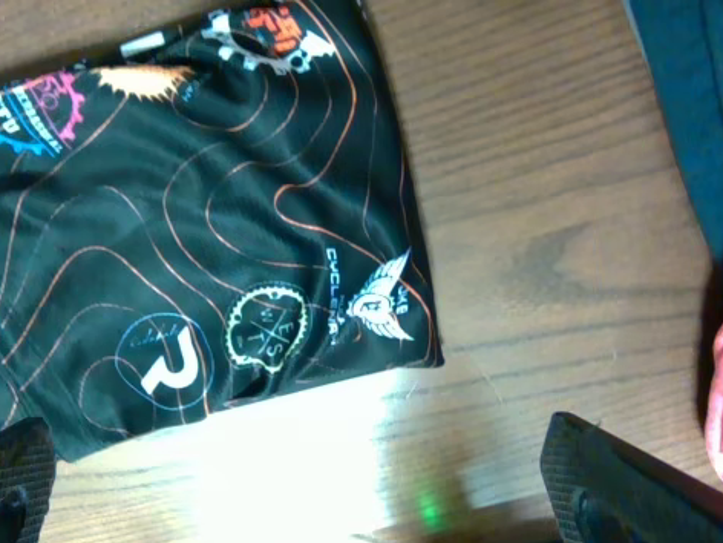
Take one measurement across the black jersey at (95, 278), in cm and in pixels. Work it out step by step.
Physical size: about 16.3 cm
Edges: (43, 75), (136, 434)
Apparent size = sqrt((136 - 43)^2 + (434 - 75)^2) = 371 px
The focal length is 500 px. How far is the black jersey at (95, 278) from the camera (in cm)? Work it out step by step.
Depth = focal length * physical size / apparent size = 500 * 16.3 / 371 = 22.0 cm
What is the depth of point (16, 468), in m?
0.084
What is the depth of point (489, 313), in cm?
24.0
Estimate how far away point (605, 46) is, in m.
0.191
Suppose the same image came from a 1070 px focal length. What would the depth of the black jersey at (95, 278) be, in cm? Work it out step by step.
Depth = focal length * physical size / apparent size = 1070 * 16.3 / 371 = 47.0 cm
